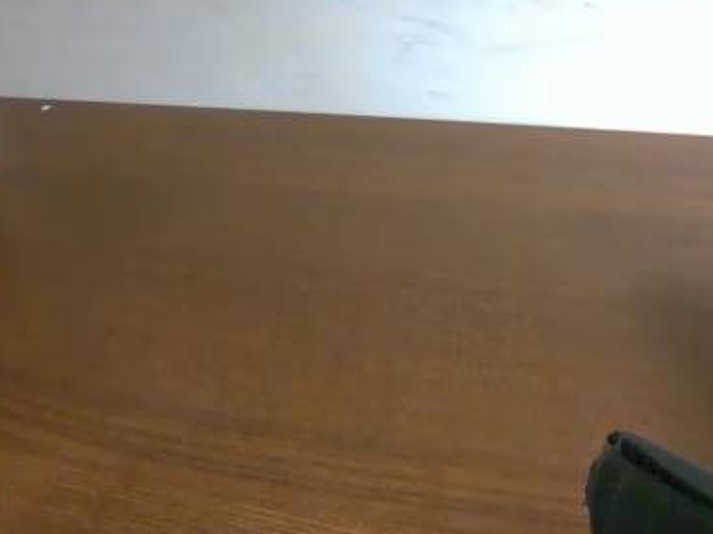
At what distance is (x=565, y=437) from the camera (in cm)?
30.0

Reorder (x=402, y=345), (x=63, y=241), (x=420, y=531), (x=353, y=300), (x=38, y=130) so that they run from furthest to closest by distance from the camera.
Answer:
(x=38, y=130) → (x=63, y=241) → (x=353, y=300) → (x=402, y=345) → (x=420, y=531)

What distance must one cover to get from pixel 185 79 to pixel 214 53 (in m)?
0.04

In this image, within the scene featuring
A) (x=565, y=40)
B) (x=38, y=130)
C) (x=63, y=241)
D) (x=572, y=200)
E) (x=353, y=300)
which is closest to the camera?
(x=353, y=300)

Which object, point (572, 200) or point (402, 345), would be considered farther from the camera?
point (572, 200)

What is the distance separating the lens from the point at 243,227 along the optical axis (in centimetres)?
44.7

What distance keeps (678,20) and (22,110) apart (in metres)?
0.63

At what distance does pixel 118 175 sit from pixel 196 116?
0.445ft

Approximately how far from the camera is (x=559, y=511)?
0.27 metres

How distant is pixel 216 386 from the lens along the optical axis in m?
0.32

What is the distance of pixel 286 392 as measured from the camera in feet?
1.04

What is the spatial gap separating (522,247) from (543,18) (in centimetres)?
23.2

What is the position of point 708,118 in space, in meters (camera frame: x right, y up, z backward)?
(0.300, 0.129, -0.570)

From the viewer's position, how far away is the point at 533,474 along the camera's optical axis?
0.925 feet

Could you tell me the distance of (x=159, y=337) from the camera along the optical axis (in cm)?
34.9

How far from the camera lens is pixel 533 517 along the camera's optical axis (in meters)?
0.27

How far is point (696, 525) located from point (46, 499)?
0.861 ft

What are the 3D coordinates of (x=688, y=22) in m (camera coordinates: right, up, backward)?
(0.265, 0.197, -0.528)

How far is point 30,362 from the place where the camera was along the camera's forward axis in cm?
33.0

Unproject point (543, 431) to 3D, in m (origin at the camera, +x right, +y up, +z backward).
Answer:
(0.084, -0.075, -0.302)

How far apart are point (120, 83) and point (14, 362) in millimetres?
399

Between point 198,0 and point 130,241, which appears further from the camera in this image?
point 198,0
